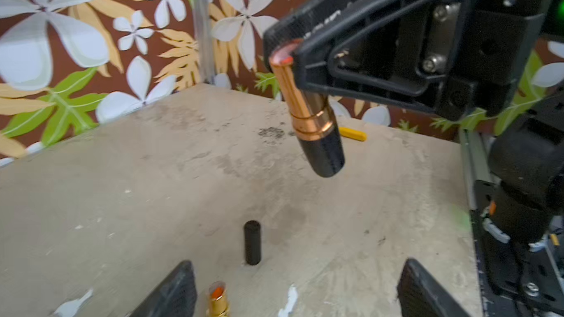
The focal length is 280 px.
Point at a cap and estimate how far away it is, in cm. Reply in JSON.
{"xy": [251, 242], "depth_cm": 31.0}
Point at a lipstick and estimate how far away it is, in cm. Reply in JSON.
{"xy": [307, 116], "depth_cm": 11.9}
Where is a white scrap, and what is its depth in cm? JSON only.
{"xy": [72, 308], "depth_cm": 27.2}
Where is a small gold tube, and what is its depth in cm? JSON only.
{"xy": [219, 313], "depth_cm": 23.8}
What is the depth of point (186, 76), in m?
0.844
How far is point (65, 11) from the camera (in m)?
0.530
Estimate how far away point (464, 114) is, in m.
0.129
